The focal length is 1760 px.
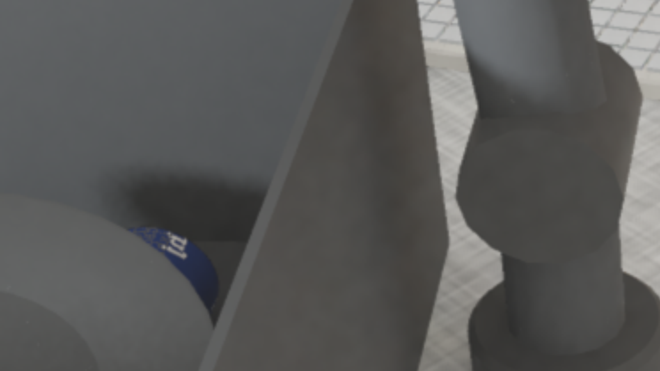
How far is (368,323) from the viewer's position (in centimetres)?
77.8

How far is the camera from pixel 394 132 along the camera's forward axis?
82.9 centimetres

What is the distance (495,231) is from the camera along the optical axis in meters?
0.776

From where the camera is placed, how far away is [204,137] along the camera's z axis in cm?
95.0

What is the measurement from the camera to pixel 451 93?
1.086 metres

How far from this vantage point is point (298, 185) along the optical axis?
66.7cm

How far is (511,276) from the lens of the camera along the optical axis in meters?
0.815

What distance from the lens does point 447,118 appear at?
3.492 feet
